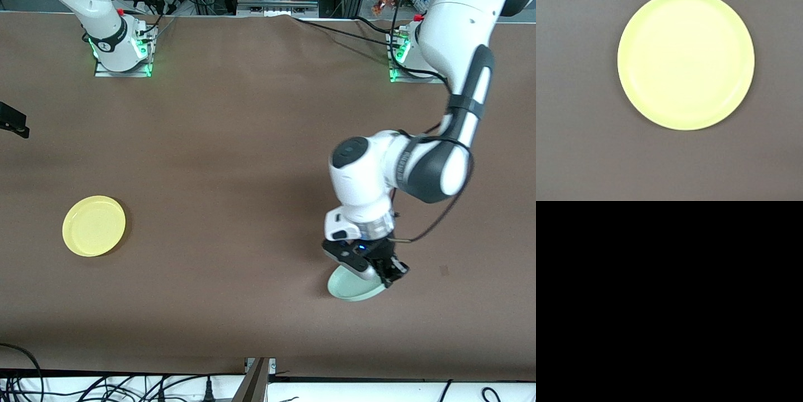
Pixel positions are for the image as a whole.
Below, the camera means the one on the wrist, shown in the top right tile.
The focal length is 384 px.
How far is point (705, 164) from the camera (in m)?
0.563
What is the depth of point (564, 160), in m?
0.564
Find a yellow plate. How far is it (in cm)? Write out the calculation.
Position in the image: (685, 60)
Opposite edges: (617, 60), (754, 60)
Apparent span = 754 − 617 = 137 px
Actual span ≈ 18.4 cm
Depth = focal length × actual span / apparent span = 384 × 18.4 / 137 = 51.6 cm
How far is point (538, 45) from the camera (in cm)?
52.9
